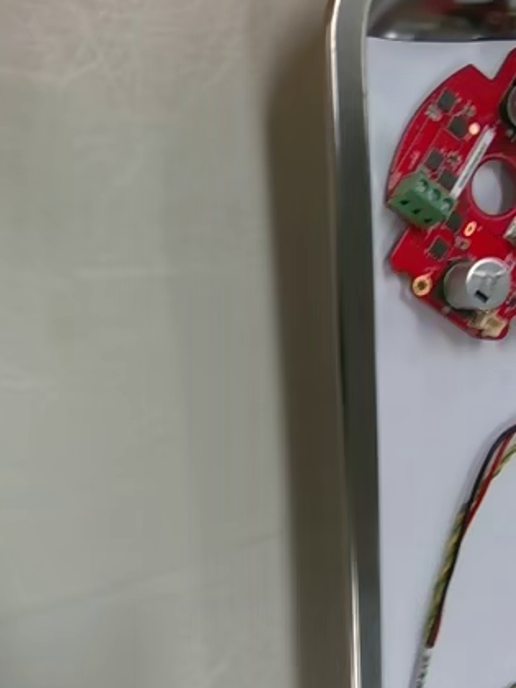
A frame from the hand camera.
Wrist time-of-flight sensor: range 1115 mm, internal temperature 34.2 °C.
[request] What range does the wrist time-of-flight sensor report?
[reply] The wrist time-of-flight sensor reports a range of 1115 mm.
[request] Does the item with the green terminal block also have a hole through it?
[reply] Yes, it does.
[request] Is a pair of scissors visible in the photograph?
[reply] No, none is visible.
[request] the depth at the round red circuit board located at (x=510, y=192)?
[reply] 0.225 m
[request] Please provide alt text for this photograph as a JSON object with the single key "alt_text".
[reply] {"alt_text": "A red circuit board and a bundle of coloured wires on a white surface inside a metal-rimmed tray, beside a plain beige-grey surface."}
